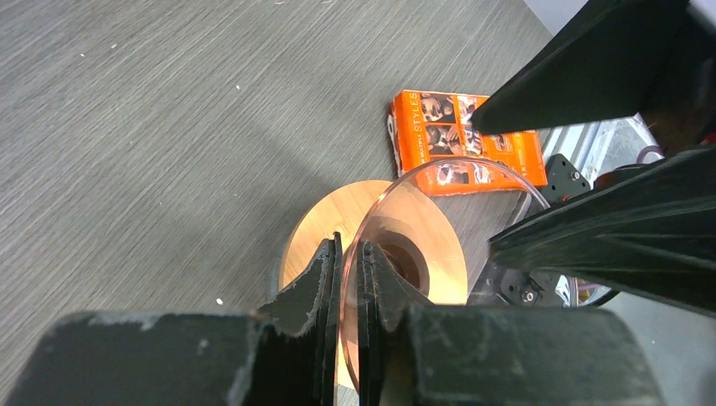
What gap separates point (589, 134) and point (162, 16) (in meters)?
0.516

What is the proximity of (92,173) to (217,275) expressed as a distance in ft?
0.364

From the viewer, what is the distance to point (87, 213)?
0.247 m

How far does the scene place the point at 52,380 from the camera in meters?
0.030

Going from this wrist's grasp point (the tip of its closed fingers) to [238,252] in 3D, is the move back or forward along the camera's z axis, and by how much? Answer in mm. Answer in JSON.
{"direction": "forward", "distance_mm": 134}

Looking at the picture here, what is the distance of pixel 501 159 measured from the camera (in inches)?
15.04

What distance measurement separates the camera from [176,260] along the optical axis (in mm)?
264

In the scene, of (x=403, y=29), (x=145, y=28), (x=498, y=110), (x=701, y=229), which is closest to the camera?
(x=701, y=229)

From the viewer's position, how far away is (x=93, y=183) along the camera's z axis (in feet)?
0.823

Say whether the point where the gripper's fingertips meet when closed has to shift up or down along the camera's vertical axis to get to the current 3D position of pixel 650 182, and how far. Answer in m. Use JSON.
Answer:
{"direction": "up", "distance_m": 0.024}

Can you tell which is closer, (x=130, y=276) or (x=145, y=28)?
(x=130, y=276)

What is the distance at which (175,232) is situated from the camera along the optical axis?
26.7 centimetres

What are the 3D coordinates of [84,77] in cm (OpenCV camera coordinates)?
(-19.6, -9.1, 25.9)

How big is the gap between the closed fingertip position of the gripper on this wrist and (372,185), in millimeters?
76

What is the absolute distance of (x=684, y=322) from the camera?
0.508 metres

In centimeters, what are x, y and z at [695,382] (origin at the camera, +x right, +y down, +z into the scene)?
(45.8, 24.3, 49.3)

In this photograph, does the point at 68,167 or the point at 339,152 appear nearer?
the point at 68,167

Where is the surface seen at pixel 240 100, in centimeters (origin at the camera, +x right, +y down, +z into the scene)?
(-9.8, -8.6, 30.3)

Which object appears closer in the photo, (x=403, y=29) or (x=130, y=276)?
(x=130, y=276)

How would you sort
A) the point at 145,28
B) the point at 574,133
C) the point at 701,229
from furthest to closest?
the point at 574,133 > the point at 145,28 > the point at 701,229

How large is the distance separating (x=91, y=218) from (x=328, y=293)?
0.234 m

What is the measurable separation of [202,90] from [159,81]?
31 mm

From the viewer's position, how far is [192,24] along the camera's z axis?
29.7 cm

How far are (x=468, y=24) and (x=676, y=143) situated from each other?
33.8cm

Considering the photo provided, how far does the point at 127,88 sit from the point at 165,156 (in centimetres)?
5.8

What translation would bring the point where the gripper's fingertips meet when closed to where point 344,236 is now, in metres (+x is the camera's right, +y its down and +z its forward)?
(-0.005, 0.000, 0.056)

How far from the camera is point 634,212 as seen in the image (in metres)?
0.103
